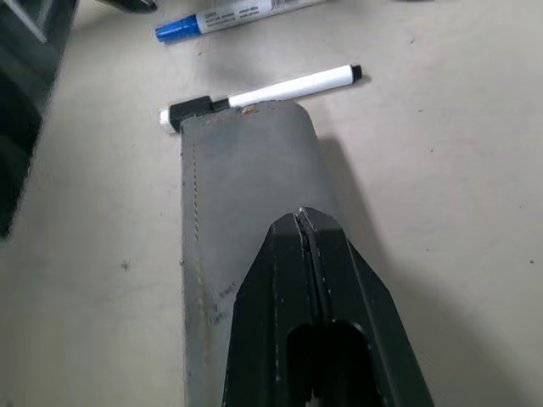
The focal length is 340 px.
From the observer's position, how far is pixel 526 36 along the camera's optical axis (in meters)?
0.173

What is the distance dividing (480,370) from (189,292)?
0.306 ft

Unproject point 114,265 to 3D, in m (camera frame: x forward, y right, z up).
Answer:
(0.156, -0.072, -0.029)

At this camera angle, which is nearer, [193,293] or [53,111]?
[193,293]

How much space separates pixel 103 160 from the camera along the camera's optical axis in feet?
0.641

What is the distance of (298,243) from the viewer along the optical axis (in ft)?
0.244

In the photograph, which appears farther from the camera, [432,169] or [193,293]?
[432,169]

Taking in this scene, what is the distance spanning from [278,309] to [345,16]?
217 millimetres

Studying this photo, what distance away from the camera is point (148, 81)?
0.227 meters

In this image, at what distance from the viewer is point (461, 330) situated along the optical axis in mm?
109

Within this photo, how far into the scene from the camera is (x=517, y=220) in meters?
0.125

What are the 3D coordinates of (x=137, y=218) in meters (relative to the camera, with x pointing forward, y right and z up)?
(0.167, -0.065, -0.008)

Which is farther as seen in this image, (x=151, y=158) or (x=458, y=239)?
(x=151, y=158)

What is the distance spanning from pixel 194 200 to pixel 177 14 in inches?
8.36

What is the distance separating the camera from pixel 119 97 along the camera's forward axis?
224mm

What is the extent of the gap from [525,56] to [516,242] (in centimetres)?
10.6

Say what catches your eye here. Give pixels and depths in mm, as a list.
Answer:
- case [242,245]: 104 mm

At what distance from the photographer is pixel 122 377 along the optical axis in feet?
0.420
